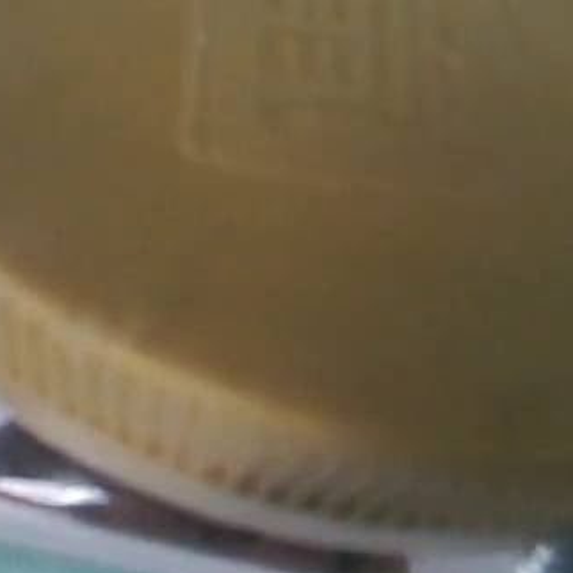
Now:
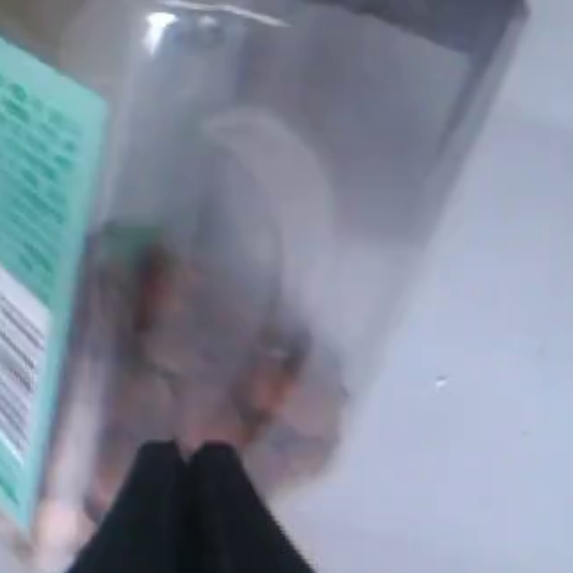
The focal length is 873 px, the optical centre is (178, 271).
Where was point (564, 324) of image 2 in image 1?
out of view
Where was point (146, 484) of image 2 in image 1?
on the gripper
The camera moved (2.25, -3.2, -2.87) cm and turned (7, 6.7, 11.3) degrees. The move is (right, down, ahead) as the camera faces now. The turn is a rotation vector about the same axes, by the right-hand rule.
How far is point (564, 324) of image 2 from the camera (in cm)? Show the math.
Same point in image 1: out of view, so can't triangulate
Estimated depth ≈ 29.0 cm
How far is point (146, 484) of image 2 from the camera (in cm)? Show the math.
Same point in image 1: it moves with the camera, so can't triangulate
Estimated depth ≈ 10.1 cm
